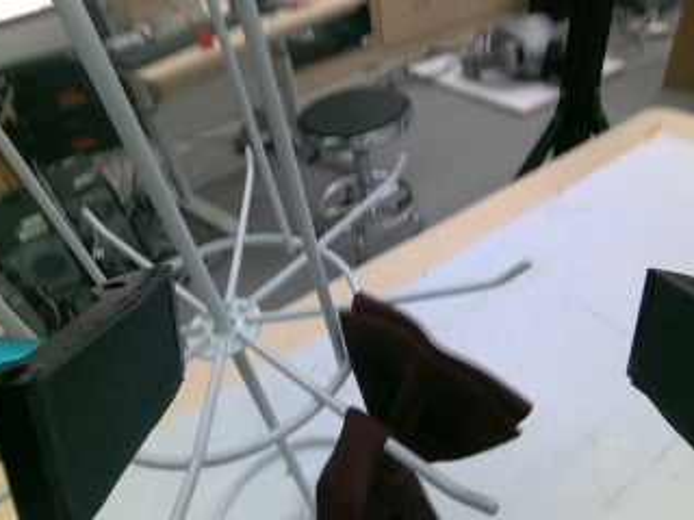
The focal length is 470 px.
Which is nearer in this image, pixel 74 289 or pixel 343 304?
pixel 343 304

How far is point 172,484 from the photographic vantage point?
34.8 centimetres

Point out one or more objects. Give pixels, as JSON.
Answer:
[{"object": "dark red bow tie", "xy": [430, 395]}]

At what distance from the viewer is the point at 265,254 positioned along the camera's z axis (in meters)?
1.684

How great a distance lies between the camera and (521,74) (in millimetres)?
2305

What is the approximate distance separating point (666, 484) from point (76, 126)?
2676 millimetres

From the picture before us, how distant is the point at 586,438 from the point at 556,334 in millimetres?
94

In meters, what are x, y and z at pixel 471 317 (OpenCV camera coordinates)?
(0.112, 0.052, 0.420)

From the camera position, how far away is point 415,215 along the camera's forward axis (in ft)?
5.349

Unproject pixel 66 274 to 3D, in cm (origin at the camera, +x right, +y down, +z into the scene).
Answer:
(-79.0, 4.0, 133.8)

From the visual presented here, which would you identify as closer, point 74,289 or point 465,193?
point 74,289

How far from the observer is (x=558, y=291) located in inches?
16.74

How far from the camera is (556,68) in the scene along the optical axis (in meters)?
2.210

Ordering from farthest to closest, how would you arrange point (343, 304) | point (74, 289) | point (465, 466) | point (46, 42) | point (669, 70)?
point (46, 42), point (669, 70), point (74, 289), point (343, 304), point (465, 466)

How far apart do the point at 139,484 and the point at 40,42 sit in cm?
282.8

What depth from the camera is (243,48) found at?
1.286 m

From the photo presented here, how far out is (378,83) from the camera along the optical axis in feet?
8.885

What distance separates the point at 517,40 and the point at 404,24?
84.5 cm
